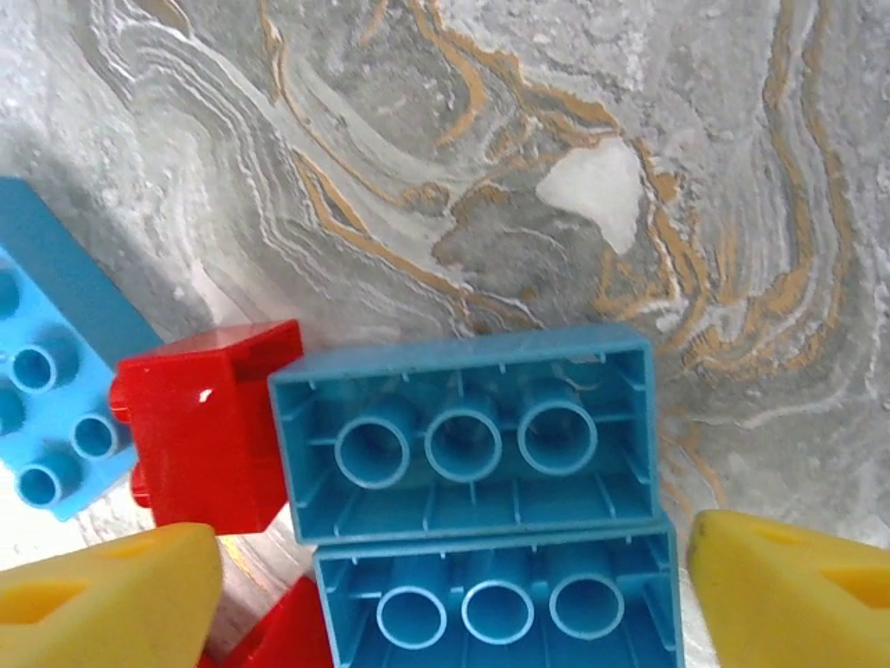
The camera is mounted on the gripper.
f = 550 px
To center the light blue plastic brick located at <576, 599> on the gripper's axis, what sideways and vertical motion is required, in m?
0.022 m to the right, then 0.013 m down.
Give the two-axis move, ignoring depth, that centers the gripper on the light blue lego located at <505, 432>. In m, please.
0.009 m to the right, then 0.015 m up.
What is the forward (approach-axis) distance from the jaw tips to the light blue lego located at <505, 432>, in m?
0.011 m.
